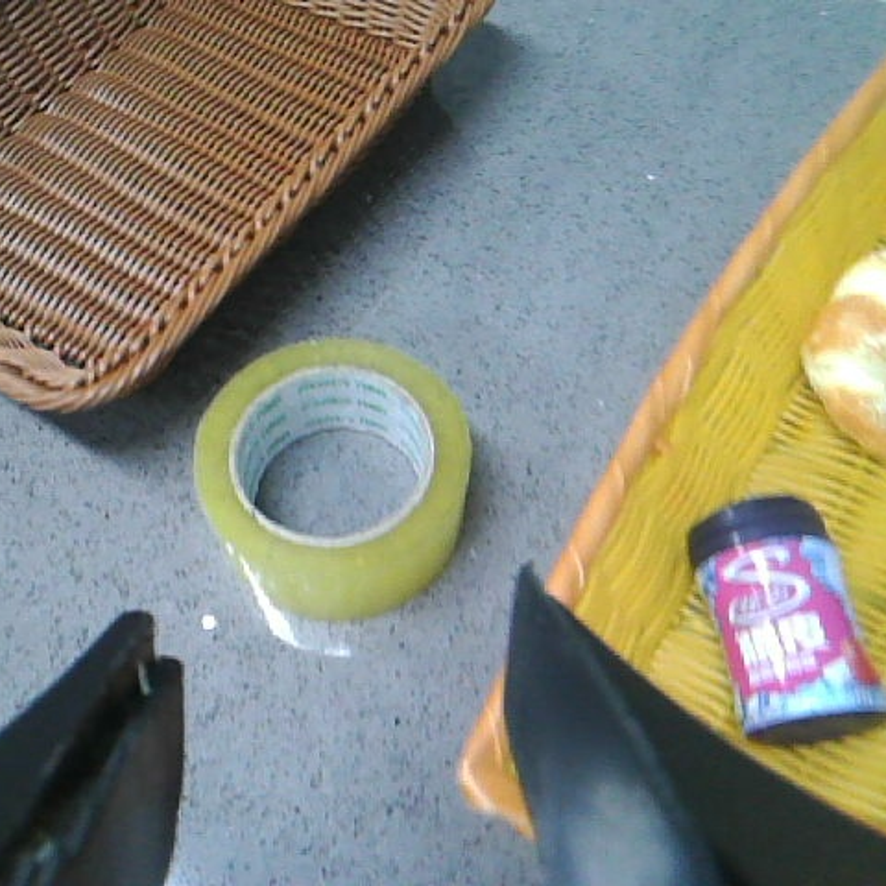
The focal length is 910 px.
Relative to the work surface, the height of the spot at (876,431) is 3 cm.
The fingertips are 25 cm off the work surface.
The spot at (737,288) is 6 cm above the work surface.
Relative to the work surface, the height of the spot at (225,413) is 5 cm.
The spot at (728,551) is 5 cm above the work surface.
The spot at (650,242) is 0 cm above the work surface.
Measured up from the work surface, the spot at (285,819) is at 0 cm.
